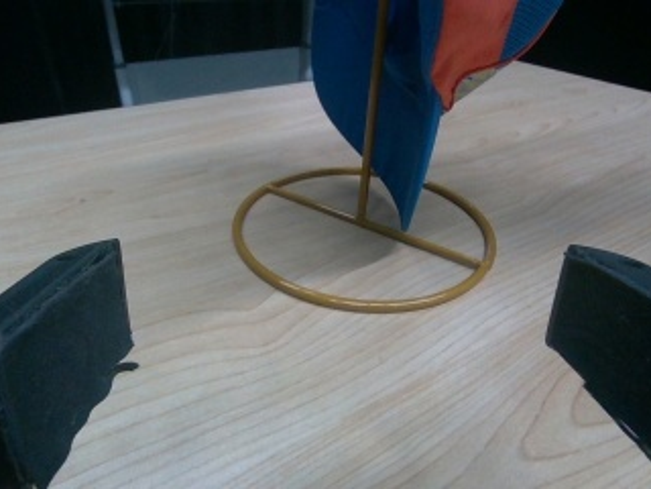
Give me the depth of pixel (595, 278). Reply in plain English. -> The depth of pixel (595, 278) is 8.2 centimeters.
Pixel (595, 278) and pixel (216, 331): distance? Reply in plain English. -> A string stretched from pixel (595, 278) to pixel (216, 331) would measure 15.9 centimeters.
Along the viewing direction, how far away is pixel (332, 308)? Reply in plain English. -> Pixel (332, 308) sits 21.9 centimeters from the camera.
